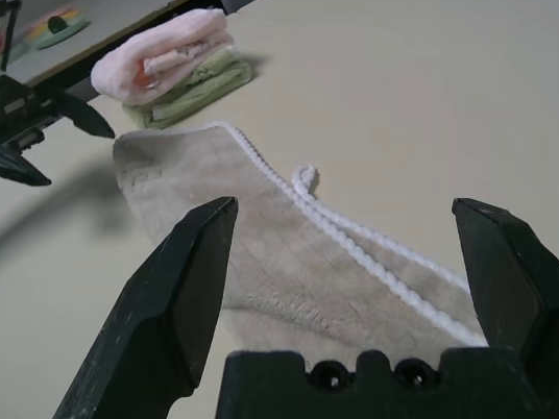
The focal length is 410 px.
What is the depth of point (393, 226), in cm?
28.6
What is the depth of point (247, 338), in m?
0.255
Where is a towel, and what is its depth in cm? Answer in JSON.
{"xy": [285, 260], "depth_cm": 29.3}
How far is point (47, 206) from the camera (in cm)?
47.4
